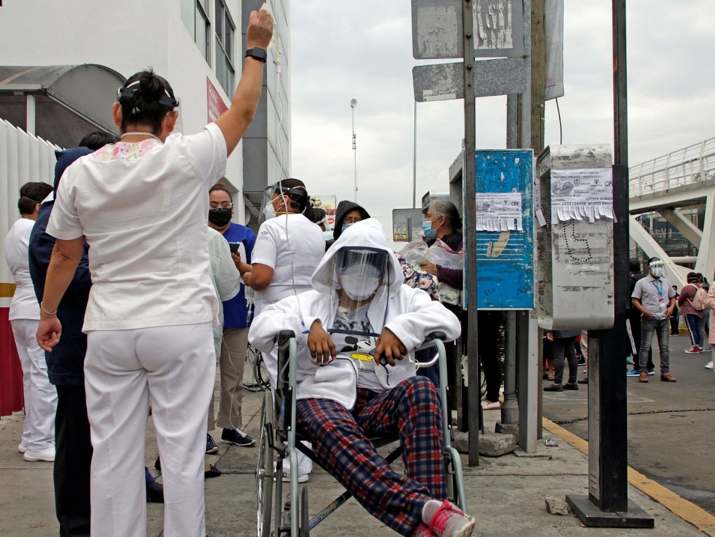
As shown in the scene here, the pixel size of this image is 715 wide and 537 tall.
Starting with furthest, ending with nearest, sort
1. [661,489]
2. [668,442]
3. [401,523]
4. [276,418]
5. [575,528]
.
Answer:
[668,442], [661,489], [575,528], [276,418], [401,523]

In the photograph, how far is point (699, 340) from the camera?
591 inches

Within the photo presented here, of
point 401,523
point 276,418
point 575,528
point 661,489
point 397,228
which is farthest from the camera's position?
point 397,228

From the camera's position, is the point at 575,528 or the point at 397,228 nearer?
the point at 575,528

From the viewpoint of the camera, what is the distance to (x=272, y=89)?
2338cm

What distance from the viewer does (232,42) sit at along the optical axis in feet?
60.1

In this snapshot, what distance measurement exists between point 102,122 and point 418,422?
24.8ft

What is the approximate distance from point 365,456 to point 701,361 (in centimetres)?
1250

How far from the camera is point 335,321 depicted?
3364mm

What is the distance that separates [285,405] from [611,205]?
1.93m

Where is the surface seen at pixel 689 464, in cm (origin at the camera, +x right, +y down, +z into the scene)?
(241, 142, 525)

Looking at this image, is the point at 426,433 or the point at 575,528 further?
the point at 575,528

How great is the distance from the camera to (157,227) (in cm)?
247

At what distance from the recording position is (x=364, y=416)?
3.10 meters

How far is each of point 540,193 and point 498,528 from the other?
5.68 ft

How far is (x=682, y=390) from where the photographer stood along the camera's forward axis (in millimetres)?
9342

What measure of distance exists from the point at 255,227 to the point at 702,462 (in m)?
23.1

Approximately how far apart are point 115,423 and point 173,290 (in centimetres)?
52

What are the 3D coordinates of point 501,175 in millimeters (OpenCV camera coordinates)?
(979, -635, 4895)

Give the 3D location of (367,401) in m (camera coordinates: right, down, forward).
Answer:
(0.05, 0.60, 3.23)

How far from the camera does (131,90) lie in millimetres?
2628

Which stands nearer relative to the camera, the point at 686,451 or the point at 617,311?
the point at 617,311

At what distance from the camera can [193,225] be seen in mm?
2567
